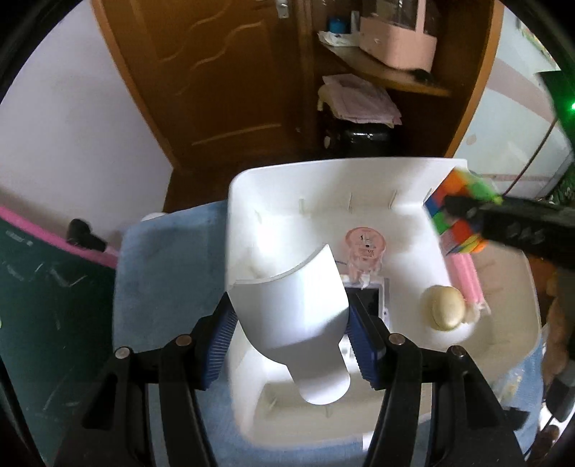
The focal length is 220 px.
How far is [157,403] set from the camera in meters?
0.18

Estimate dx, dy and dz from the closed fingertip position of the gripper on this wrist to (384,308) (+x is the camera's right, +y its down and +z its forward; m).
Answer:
(0.096, 0.033, 0.066)

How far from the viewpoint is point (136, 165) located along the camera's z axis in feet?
2.79

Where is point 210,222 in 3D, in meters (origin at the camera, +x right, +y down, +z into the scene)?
(-0.108, -0.023, 0.293)

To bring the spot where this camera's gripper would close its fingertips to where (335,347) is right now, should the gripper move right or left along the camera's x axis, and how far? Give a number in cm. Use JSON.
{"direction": "right", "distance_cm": 2.3}

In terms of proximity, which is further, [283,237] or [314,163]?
[283,237]

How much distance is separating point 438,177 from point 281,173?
19.8 centimetres

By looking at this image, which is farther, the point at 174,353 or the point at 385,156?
the point at 385,156

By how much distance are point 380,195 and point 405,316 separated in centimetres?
14.9

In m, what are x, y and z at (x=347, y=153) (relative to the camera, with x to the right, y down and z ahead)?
(0.255, -0.370, 0.875)

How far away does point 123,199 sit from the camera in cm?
76.0

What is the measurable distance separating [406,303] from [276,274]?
0.507 feet

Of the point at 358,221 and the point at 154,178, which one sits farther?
the point at 154,178

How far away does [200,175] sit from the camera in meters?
1.27

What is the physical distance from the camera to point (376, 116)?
2.305ft

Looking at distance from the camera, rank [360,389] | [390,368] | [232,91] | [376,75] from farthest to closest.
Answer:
1. [232,91]
2. [376,75]
3. [360,389]
4. [390,368]

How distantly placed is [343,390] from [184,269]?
0.791 feet

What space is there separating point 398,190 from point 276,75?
0.96 m

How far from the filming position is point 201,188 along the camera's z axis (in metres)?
1.22

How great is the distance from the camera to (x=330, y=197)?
0.25m

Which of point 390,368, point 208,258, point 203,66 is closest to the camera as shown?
point 390,368

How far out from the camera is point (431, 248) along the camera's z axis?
24.4 centimetres

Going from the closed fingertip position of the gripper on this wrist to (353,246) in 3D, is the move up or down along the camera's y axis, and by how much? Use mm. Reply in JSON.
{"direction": "up", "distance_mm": 27}

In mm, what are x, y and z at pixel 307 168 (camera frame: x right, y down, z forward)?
(19, -71, 212)

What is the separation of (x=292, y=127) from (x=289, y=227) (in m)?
1.07

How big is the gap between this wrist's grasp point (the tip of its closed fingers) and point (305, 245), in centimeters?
13.7

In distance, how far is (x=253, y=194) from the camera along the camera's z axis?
23.1 cm
